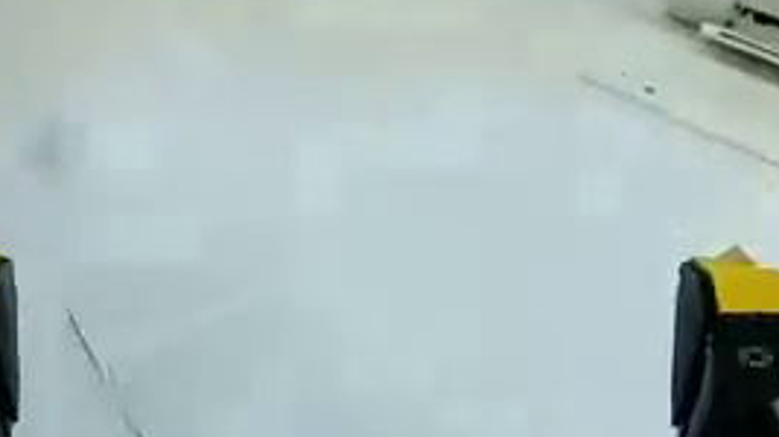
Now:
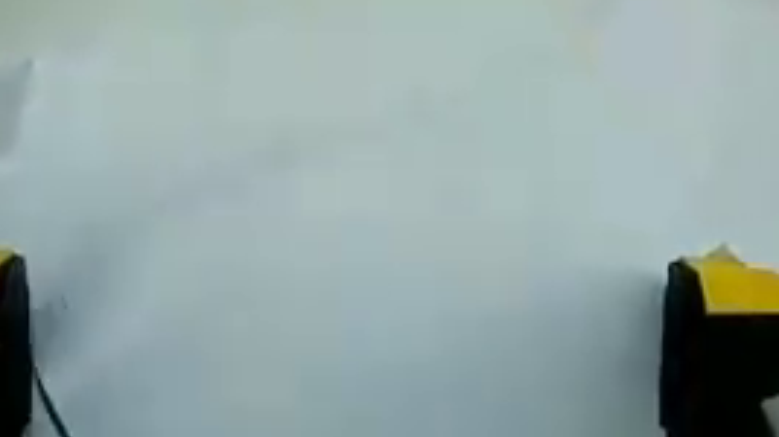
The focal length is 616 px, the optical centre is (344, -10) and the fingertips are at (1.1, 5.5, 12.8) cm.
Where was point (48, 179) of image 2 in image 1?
[48, 222]
